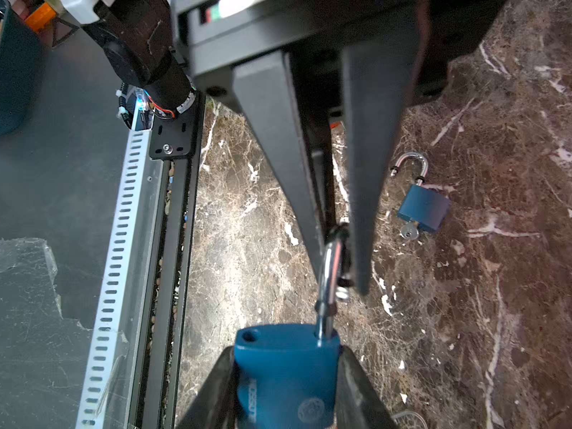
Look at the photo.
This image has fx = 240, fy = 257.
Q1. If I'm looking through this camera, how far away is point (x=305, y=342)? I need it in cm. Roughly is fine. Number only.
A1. 8

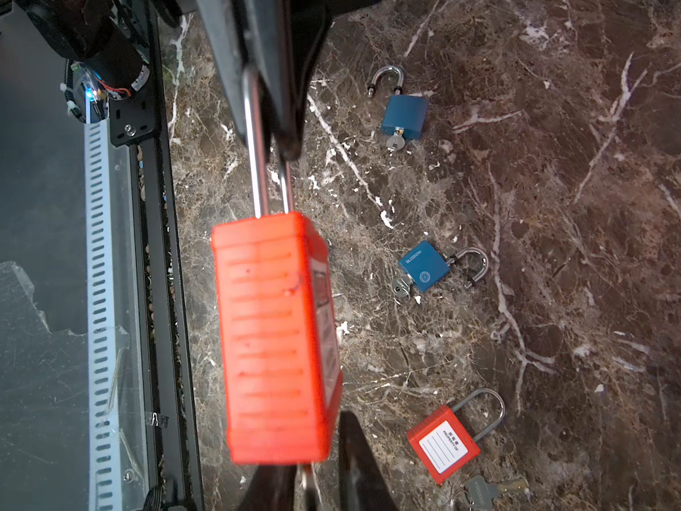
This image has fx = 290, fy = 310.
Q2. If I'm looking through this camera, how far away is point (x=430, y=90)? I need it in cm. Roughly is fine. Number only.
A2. 35

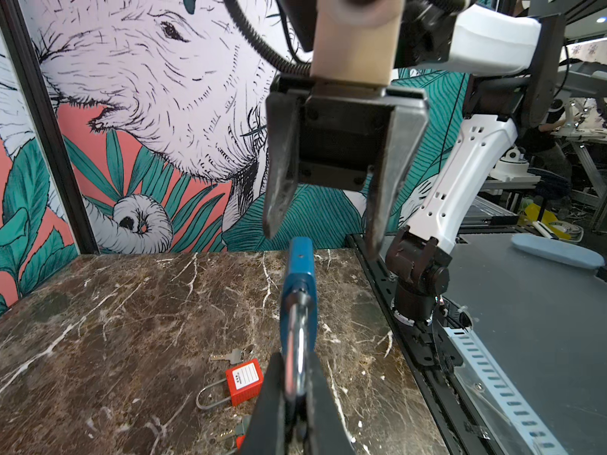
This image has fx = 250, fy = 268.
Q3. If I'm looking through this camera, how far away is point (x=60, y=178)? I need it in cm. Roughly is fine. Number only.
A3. 60

